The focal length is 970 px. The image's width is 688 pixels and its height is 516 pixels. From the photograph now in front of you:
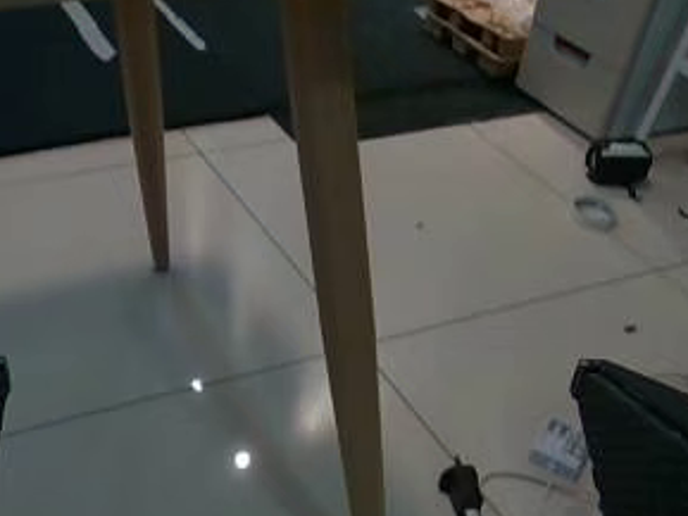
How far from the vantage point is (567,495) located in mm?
1221

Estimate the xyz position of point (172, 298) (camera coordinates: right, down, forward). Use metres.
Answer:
(-0.251, 0.059, 1.395)

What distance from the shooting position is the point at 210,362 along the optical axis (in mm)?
1296

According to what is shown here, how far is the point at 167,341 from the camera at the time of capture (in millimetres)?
1317

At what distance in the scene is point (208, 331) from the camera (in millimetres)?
1345

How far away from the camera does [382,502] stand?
38.42 inches

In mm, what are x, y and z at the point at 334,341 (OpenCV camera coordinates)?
(-10, 72, 844)

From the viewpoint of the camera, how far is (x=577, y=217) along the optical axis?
1.77 meters

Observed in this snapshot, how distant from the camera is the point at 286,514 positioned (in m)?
1.11

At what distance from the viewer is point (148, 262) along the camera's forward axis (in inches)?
57.26

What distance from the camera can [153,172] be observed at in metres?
1.28
